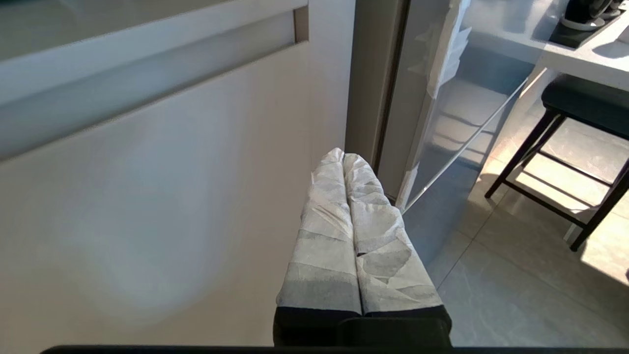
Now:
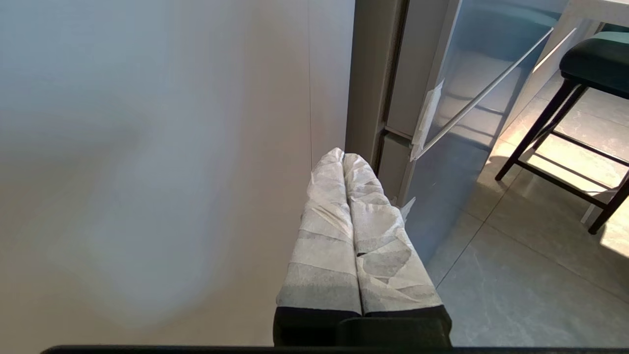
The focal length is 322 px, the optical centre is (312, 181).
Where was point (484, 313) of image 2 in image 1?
[470, 327]
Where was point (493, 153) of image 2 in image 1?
[484, 171]
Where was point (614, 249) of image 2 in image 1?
[593, 266]
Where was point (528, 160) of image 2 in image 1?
[517, 178]
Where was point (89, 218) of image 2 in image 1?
[147, 297]
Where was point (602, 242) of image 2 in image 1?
[583, 258]
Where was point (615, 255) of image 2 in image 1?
[594, 271]
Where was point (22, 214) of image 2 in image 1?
[107, 304]
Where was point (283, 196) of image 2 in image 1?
[286, 251]
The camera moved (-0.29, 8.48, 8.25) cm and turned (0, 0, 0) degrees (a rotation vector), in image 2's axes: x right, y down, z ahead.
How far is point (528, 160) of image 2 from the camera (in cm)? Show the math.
Same point in image 1: (517, 178)
Lens distortion: small
Without the rotation = (517, 178) rotated by (0, 0, 0) degrees = (517, 178)
Disparity in y = 178 − 160 = 18 px
Pixels from centre = 178 − 181 = -3 px
Depth = (focal length × move down − pixels from centre × move ahead) ÷ disparity = (322 × 8.48 − (-3) × 8.25) ÷ 18 = (2730.56 − (-24.75)) ÷ 18 = 2755.31 ÷ 18 = 153.1 cm
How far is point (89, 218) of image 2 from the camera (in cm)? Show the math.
Same point in image 1: (147, 297)
Lens distortion: small
Without the rotation = (147, 297) rotated by (0, 0, 0) degrees = (147, 297)
Disparity in y = 297 − 218 = 79 px
Pixels from centre = 297 − 181 = 116 px
Depth = (focal length × move down − pixels from centre × move ahead) ÷ disparity = (322 × 8.48 − 116 × 8.25) ÷ 79 = (2730.56 − 957) ÷ 79 = 1773.56 ÷ 79 = 22.5 cm
